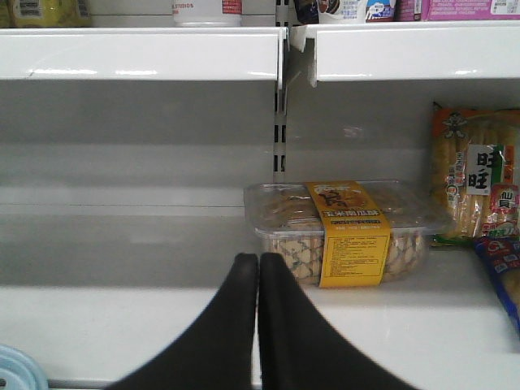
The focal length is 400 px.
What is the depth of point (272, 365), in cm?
7.2
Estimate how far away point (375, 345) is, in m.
0.403
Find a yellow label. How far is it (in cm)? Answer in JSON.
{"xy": [358, 229], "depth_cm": 44.2}
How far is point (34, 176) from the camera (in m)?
0.663
